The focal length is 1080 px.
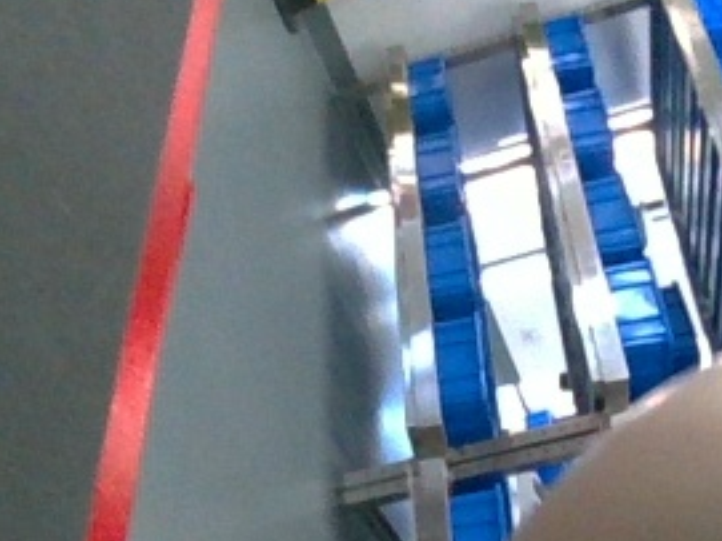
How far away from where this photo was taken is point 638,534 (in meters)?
0.07

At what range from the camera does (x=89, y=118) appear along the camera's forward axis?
0.48m

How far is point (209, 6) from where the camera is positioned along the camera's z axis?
734 mm

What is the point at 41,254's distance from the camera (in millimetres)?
400

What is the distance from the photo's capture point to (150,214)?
51.0 centimetres

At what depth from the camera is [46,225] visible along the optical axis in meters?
0.41

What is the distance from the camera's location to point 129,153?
0.51 meters

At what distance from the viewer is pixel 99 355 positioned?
41.3cm

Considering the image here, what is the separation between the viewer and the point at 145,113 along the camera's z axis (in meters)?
0.54
